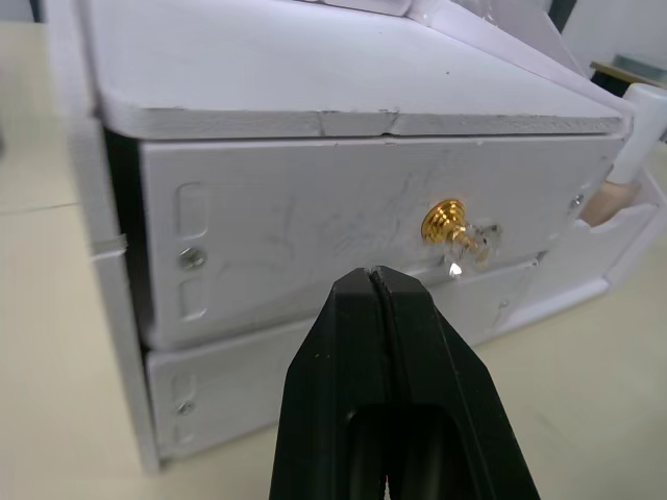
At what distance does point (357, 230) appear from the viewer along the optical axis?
101 mm

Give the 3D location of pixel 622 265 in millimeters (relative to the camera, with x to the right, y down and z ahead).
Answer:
(172, 11, 244)

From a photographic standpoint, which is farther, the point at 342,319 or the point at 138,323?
the point at 138,323

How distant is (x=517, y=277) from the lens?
167 mm

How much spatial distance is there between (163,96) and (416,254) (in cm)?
7.4

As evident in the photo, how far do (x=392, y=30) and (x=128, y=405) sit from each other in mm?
170

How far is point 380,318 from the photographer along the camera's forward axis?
0.244ft

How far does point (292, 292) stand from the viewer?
10.6 cm

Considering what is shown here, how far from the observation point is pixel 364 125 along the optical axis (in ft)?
0.27

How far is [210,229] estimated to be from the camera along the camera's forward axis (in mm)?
83

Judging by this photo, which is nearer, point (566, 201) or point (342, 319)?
point (342, 319)

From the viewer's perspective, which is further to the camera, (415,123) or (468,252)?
(468,252)

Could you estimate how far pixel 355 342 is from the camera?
0.07 meters

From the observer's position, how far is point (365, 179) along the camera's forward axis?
91 millimetres

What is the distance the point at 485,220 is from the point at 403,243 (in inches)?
1.17

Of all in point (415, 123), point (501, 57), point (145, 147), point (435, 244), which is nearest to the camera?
point (145, 147)

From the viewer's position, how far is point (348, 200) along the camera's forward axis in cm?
9.3

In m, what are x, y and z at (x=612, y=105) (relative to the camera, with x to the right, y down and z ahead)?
(0.100, -0.051, 0.148)

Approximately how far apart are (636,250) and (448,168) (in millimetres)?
205

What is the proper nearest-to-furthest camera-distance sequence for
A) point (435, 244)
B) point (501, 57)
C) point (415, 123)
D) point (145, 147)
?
point (145, 147) → point (415, 123) → point (435, 244) → point (501, 57)

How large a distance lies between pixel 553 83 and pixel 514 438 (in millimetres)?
148

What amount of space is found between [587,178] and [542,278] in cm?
6.7

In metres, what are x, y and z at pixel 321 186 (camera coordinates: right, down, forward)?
(-0.003, -0.013, 0.087)
